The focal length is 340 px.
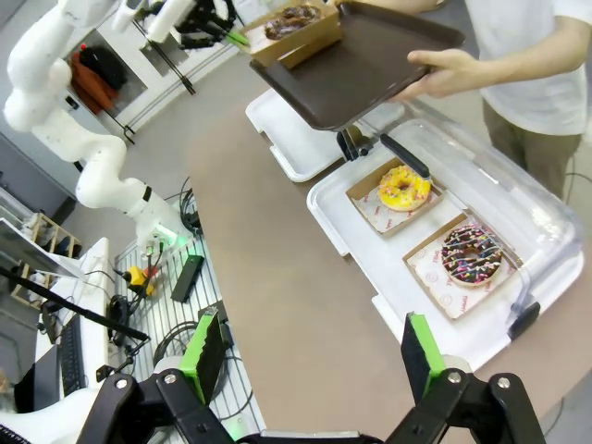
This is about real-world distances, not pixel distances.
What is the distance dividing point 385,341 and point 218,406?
45.4 centimetres

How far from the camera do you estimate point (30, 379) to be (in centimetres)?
97.5

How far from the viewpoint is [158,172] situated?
8.784 ft

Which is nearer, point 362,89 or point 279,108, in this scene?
point 362,89

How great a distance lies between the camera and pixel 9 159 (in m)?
2.651

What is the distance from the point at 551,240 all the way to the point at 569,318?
0.118m

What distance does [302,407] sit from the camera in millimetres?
473

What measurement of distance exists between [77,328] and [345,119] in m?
1.155

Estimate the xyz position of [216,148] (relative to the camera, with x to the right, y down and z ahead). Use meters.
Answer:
(-0.249, -0.251, 1.008)

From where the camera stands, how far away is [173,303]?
3.078 ft

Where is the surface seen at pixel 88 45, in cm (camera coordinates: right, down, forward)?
(-213.7, -187.7, 259.8)

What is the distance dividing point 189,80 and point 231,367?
3.503 meters

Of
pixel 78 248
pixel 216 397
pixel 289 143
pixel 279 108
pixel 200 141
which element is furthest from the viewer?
pixel 78 248

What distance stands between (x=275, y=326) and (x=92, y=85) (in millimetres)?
3432

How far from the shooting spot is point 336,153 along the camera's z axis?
711mm

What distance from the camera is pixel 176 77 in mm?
3317

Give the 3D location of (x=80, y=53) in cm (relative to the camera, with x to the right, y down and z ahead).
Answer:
(-222.2, -180.1, 258.6)

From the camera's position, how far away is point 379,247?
55.3 cm

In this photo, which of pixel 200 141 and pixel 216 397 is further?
pixel 200 141

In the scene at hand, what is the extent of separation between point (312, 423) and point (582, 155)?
1.744 meters

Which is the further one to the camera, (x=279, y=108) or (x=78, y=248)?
(x=78, y=248)

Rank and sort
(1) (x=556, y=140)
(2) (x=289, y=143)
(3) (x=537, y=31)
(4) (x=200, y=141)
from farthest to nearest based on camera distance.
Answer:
(4) (x=200, y=141) → (2) (x=289, y=143) → (1) (x=556, y=140) → (3) (x=537, y=31)

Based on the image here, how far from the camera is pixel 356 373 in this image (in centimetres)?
46.6
